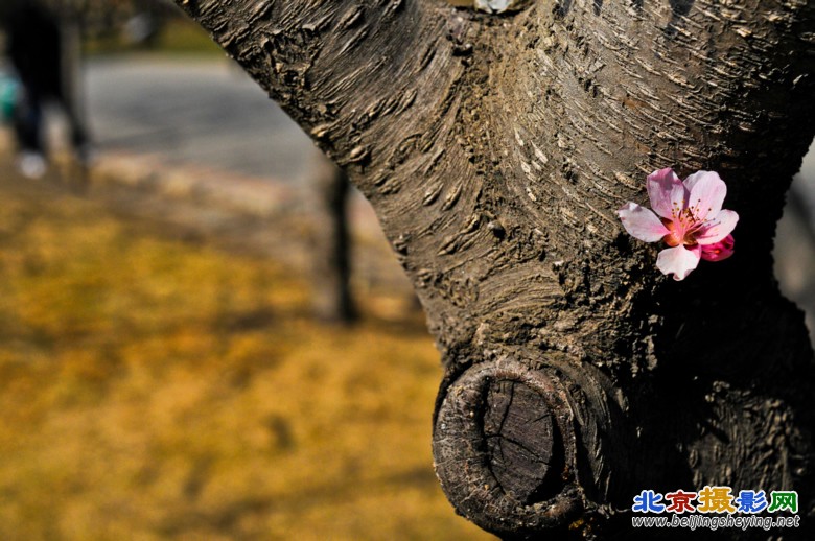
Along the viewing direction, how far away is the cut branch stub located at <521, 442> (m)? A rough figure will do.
Approx. 0.44 metres.
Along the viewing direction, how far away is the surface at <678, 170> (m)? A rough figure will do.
Approx. 0.43 metres.
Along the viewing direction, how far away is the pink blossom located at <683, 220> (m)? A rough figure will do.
Approx. 0.42 metres.
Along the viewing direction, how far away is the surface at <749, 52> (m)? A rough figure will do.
Approx. 0.42 metres.
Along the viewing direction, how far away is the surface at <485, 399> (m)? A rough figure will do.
Approx. 0.44 metres.
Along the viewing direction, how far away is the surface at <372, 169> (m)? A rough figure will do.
Approx. 0.44 metres.
